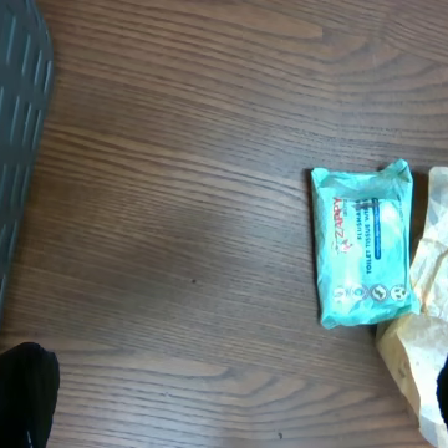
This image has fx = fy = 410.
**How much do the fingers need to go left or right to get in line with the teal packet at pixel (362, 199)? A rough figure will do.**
Right: 89 millimetres.

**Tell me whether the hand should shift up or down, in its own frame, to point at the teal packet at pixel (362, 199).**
Down.

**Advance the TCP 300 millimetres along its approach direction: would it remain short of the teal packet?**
No.

